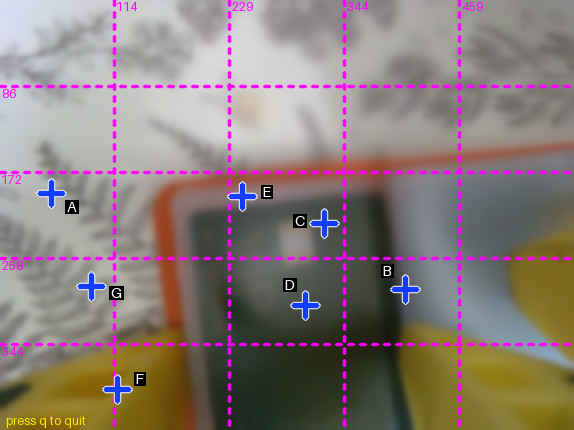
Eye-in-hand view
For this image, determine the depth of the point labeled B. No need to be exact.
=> 4 inches.
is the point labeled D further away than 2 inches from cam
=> Yes.
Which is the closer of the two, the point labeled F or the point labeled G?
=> The point labeled F.
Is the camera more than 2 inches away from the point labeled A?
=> Yes.
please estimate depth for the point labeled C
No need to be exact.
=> 4 inches.
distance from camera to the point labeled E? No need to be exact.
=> 3 inches.
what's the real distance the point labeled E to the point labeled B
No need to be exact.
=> 2 inches.
